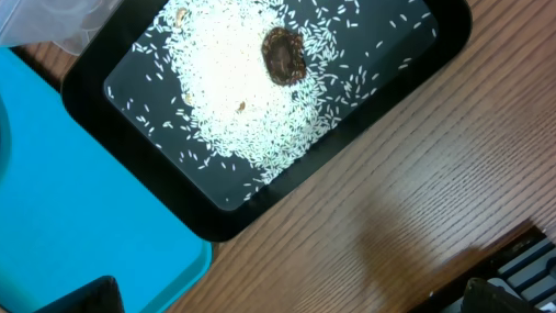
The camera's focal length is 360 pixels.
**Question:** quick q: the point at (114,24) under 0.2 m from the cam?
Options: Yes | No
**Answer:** No

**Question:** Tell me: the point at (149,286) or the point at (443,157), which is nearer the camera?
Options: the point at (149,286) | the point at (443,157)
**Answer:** the point at (443,157)

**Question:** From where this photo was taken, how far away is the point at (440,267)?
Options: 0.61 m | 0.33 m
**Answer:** 0.33 m

